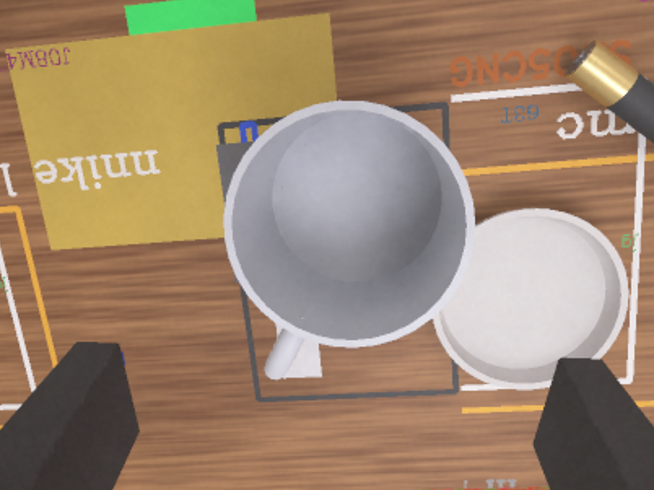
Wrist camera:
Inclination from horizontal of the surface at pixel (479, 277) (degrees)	0
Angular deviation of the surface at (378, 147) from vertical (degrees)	90
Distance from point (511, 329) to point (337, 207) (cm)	10.9
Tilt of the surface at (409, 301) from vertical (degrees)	0
